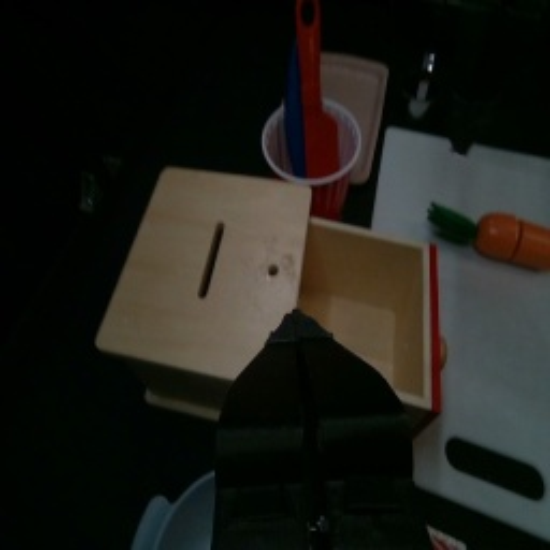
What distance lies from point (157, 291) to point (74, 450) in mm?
175

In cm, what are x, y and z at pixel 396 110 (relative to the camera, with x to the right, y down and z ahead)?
(17.8, -18.6, 49.8)

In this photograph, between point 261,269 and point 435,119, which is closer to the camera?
point 261,269

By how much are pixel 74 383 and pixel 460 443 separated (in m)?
0.39

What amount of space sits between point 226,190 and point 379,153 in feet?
0.84

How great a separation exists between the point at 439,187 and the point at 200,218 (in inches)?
12.18

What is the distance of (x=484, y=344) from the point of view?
34.0 cm

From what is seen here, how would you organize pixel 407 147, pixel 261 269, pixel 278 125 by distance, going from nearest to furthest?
pixel 261 269, pixel 278 125, pixel 407 147

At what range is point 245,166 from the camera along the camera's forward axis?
0.48 meters

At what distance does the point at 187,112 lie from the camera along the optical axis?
0.53 m

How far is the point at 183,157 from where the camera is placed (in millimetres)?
491

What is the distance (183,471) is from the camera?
0.32m

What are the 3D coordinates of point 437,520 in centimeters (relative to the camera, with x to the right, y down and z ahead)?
(13.7, 15.5, 28.3)

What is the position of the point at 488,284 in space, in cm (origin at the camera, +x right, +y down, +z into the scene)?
(23.3, 0.6, 36.6)

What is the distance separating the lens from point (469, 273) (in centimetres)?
37.3

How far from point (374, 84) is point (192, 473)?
1.561ft

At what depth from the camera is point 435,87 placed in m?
0.46

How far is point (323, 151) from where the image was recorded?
0.36 m

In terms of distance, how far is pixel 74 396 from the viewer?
0.35 meters

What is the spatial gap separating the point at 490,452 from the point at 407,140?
309 millimetres

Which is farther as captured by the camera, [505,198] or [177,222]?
[505,198]

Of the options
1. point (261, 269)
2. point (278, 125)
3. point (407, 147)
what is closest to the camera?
point (261, 269)

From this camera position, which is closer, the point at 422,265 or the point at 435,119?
the point at 422,265
